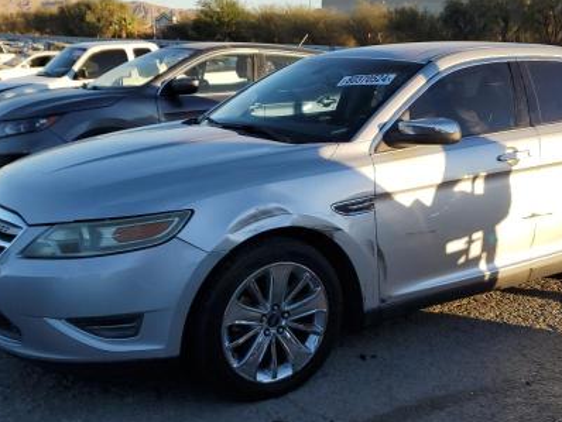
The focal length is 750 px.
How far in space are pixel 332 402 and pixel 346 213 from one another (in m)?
0.94

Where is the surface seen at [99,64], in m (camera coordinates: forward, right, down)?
(12.87, -3.00, -2.44)

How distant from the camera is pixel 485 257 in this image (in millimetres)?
4339

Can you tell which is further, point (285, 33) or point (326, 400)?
point (285, 33)

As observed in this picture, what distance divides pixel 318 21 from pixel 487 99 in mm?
47745

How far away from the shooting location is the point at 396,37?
148 feet

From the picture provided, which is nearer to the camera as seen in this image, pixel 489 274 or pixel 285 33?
pixel 489 274

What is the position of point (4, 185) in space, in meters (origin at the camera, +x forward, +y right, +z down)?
(4.01, -1.41, -0.13)

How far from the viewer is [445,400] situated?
3.67 m

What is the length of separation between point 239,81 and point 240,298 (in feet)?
16.9

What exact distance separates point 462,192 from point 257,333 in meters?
1.42

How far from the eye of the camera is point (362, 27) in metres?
48.4

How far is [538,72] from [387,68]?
3.39 ft

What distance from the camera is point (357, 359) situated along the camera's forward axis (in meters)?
4.18

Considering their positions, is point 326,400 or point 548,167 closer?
point 326,400

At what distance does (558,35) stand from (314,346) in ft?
122

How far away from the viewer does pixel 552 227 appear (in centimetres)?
456

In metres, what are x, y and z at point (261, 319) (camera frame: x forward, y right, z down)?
(3.64, -0.09, 0.52)

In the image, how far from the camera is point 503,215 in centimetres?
433

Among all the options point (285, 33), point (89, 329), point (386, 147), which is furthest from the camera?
point (285, 33)

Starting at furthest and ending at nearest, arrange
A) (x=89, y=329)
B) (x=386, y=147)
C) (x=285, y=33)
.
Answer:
1. (x=285, y=33)
2. (x=386, y=147)
3. (x=89, y=329)

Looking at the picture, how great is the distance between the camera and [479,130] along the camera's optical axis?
14.3 feet

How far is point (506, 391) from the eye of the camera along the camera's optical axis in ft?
12.3
